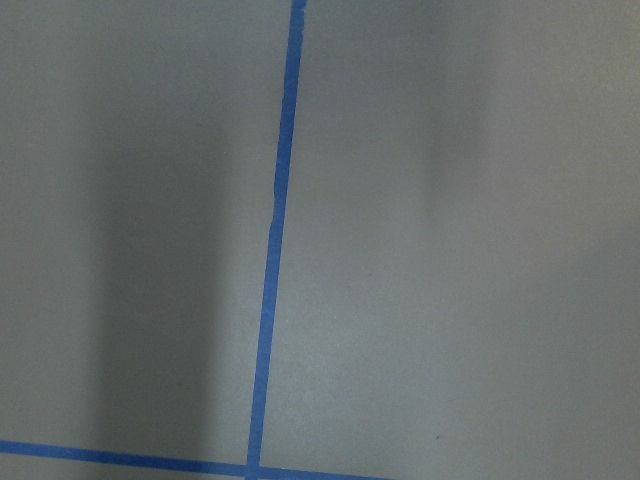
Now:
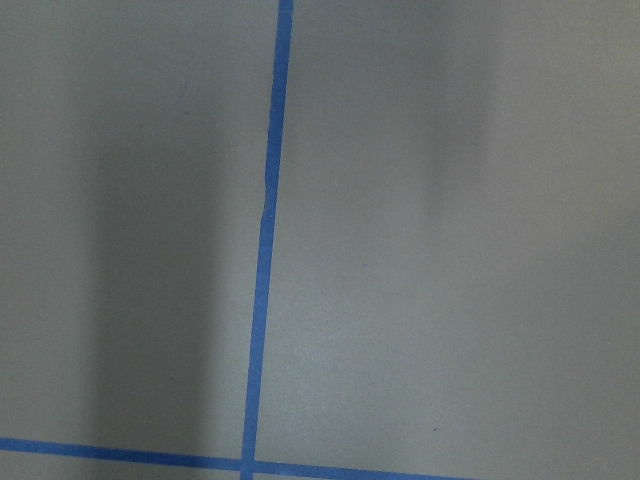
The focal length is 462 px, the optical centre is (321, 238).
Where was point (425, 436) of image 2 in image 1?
[428, 444]
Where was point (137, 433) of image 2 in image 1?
[144, 438]
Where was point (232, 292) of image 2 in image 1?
[240, 300]
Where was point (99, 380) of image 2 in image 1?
[107, 385]
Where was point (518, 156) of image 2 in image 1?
[521, 170]
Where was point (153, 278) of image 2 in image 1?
[162, 285]
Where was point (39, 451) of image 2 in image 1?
[46, 455]
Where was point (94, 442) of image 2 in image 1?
[101, 447]
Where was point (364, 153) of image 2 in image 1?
[371, 165]
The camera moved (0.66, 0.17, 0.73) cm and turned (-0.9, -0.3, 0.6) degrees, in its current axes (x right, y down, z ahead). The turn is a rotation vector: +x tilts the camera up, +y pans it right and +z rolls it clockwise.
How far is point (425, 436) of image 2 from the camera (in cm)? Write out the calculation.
Same point in image 1: (428, 444)
Lens distortion: small
Corrected for the turn = (428, 444) rotated by (0.9, 0.3, -0.6) degrees = (432, 434)
Parallax in x = 432 − 425 = 7 px, too small to triangulate
Estimated depth ≈ 35.3 cm
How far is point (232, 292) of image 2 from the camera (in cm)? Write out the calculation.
Same point in image 1: (240, 300)
Lens distortion: small
Corrected for the turn = (240, 300) rotated by (0.9, 0.3, -0.6) degrees = (243, 293)
Parallax in x = 243 − 232 = 11 px
Pixels from centre = 243 − 321 = -78 px
Depth = (focal length × move right − pixels from centre × move ahead) / parallax = (462 × 0.66 − (-78) × 0.73) / 11 = (304.92 − (-56.94)) / 11 = 361.86 / 11 = 32.9 cm
